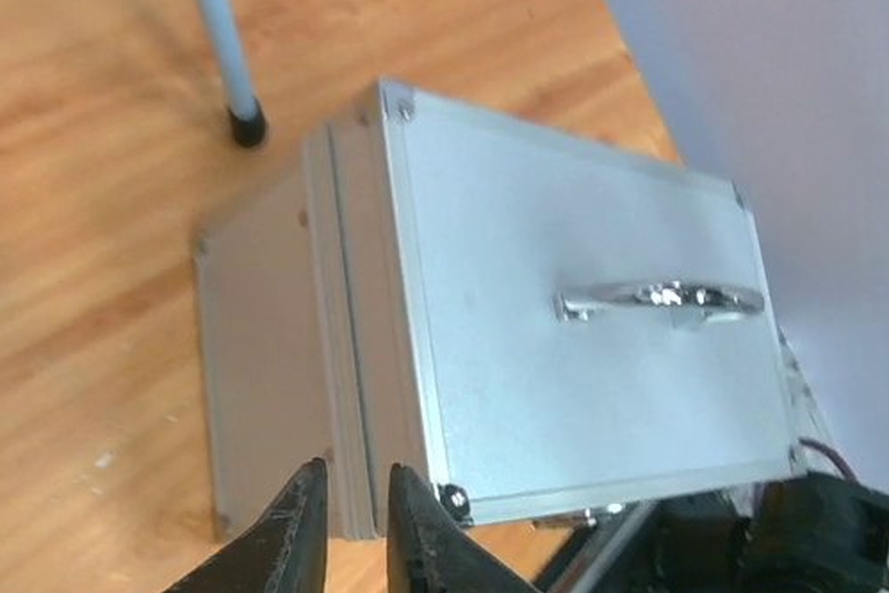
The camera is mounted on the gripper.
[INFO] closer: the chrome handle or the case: case
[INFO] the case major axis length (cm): 29
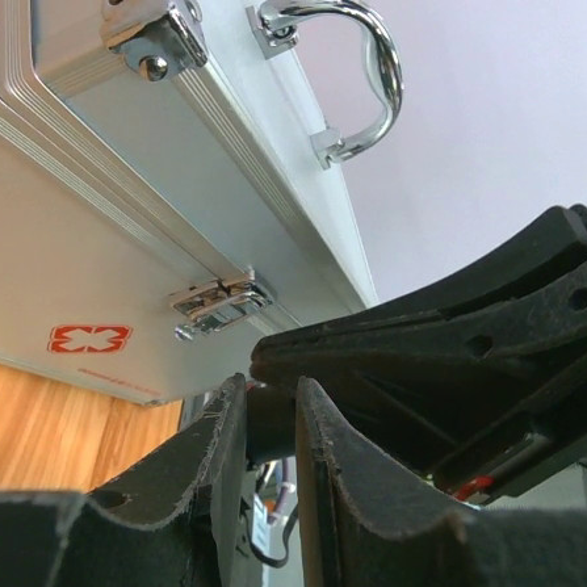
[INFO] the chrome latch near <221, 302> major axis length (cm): 3
